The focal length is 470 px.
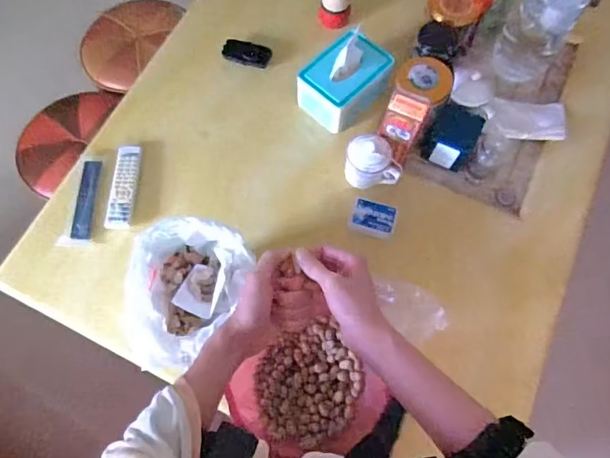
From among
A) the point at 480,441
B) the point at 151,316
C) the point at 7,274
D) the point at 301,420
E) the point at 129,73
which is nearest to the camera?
the point at 480,441

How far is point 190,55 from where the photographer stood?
3.554ft

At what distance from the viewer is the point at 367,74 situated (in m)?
0.957

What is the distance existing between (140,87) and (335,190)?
50.7 centimetres

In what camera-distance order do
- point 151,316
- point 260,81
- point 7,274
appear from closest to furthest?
point 151,316 → point 7,274 → point 260,81

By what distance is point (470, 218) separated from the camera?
93.6 cm

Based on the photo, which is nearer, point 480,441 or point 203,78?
point 480,441

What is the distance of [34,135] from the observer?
1219 millimetres

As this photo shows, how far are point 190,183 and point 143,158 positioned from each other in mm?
119

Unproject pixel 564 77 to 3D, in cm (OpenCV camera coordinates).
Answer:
(58.1, -34.0, 108.7)

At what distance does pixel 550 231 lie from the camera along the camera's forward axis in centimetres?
92.2

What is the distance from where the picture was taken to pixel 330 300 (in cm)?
45.2

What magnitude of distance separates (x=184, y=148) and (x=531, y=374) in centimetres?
79.4

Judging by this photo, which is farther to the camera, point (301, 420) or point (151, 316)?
point (301, 420)

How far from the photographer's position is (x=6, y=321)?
170.3 centimetres

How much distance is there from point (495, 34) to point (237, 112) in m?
0.601

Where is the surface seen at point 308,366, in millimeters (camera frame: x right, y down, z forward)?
(5, 237, 811)

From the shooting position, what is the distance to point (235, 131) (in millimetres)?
996

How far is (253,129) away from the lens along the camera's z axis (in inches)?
39.24

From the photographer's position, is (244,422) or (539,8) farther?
(539,8)

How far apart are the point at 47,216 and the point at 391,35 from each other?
0.937 m

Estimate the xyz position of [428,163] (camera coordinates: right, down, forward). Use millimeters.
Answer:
(258, -138, 999)

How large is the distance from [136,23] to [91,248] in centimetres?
77.7
